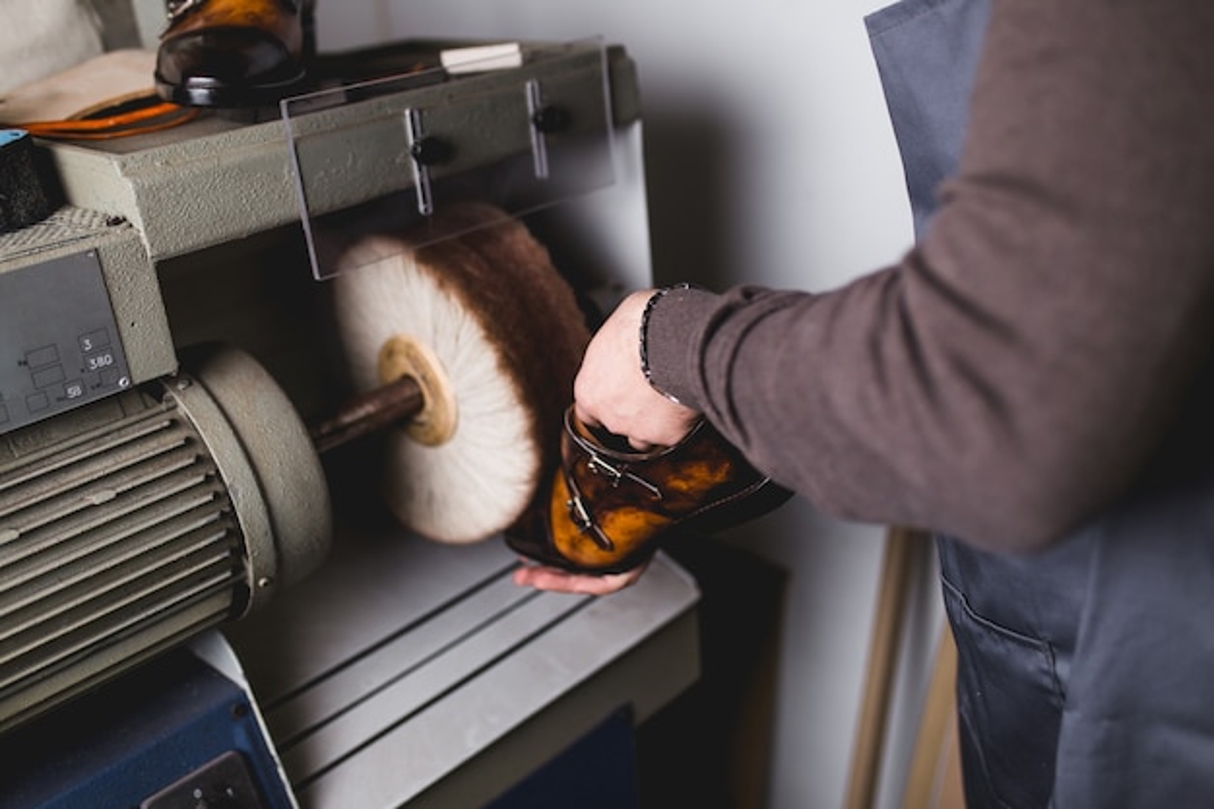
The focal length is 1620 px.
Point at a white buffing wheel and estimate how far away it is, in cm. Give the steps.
Pixel: (462, 365)
Edge pixels: (450, 214), (478, 540)
Span in pixels = √((478 - 450)² + (540 - 214)²) = 327 px
Actual span ≈ 27.5 cm
Distance from the camera = focal length × actual span / span in pixels = 1620 × 27.5 / 327 = 136.2 cm
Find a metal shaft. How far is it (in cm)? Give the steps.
Pixel: (369, 414)
Edge pixels: (313, 441), (419, 388)
Span in pixels = √((419 - 313)² + (441 - 388)²) = 119 px
Actual span ≈ 10.1 cm
Distance from the camera = focal length × actual span / span in pixels = 1620 × 10.1 / 119 = 137.5 cm
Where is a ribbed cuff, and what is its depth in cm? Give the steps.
Pixel: (673, 340)
Edge pixels: (670, 398), (677, 286)
Span in pixels = √((677 - 670)² + (398 - 286)²) = 112 px
Actual span ≈ 7.4 cm
Distance from the camera = focal length × actual span / span in pixels = 1620 × 7.4 / 112 = 107.0 cm
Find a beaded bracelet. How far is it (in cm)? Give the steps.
Pixel: (646, 334)
Edge pixels: (650, 387), (658, 290)
Span in pixels = √((658 - 650)² + (387 - 290)²) = 97 px
Actual span ≈ 6.5 cm
Distance from the camera = focal length × actual span / span in pixels = 1620 × 6.5 / 97 = 108.6 cm
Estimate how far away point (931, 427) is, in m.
0.90
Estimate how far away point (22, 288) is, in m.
1.10
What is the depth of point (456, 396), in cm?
137.6
